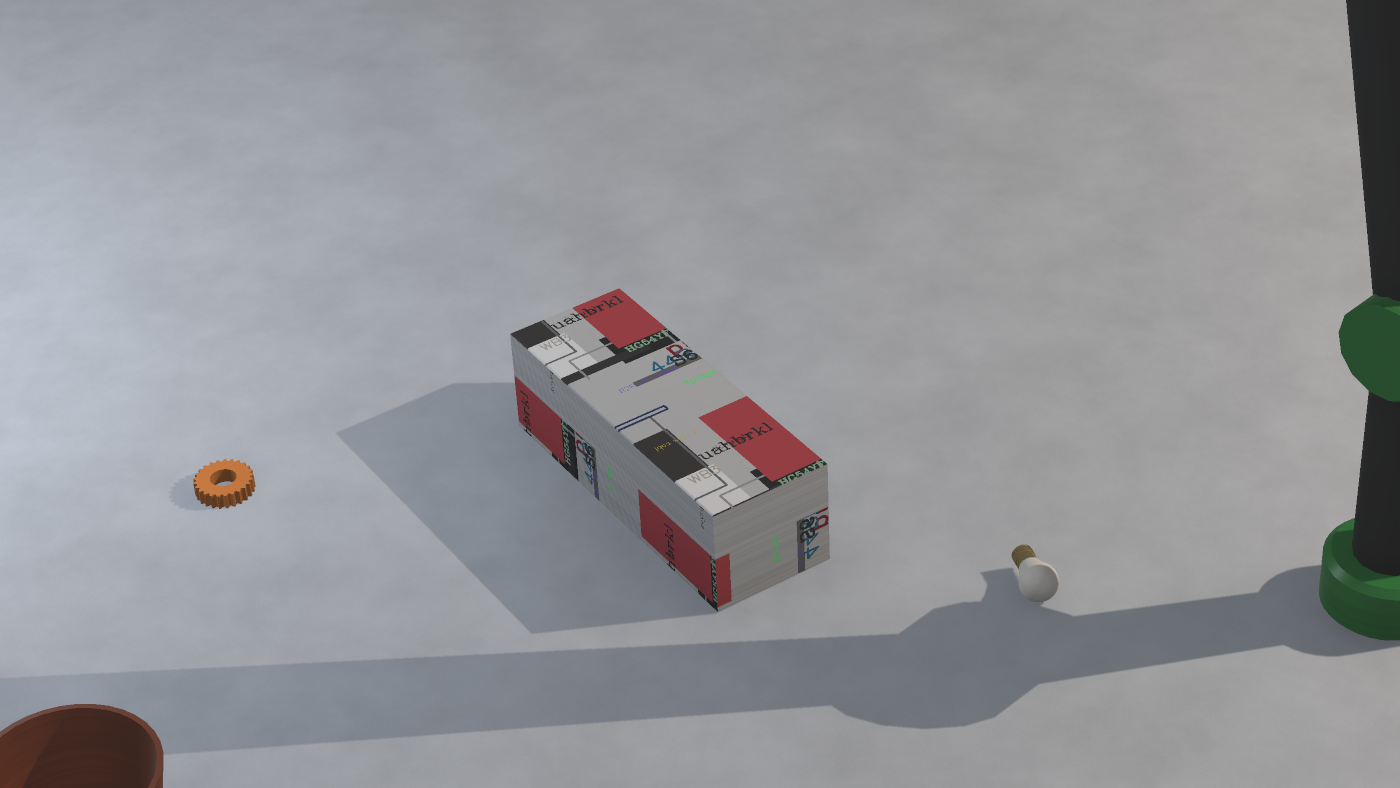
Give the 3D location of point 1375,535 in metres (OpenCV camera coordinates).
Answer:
(0.345, 0.072, 1.561)

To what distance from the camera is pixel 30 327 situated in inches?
73.30

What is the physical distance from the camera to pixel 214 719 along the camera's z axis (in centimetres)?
157.5

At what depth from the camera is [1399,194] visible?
144.6cm

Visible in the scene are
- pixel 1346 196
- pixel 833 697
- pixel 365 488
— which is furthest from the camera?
pixel 1346 196

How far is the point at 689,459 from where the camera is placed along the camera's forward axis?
1.622m

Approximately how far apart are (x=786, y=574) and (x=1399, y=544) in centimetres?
32.1

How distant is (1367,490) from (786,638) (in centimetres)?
30.8

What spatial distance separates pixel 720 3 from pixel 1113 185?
351mm

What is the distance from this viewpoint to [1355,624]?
5.186 ft

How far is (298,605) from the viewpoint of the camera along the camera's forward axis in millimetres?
1644

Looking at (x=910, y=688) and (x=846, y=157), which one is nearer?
(x=910, y=688)

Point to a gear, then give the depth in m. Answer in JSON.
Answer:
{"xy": [226, 492], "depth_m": 1.710}

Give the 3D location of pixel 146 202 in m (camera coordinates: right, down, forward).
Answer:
(-0.356, -0.123, 1.968)

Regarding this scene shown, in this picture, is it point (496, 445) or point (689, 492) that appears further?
point (496, 445)

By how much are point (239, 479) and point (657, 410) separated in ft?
0.809

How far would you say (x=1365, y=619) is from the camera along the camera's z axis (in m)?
1.575

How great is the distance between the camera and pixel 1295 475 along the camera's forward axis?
1695mm
